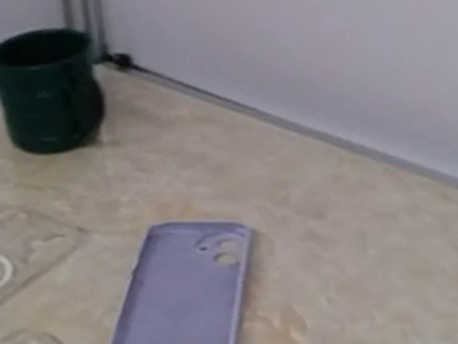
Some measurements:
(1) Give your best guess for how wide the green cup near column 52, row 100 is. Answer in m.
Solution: 0.083
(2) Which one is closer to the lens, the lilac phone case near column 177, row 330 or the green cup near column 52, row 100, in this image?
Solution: lilac phone case
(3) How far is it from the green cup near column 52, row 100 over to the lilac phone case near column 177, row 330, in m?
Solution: 0.267
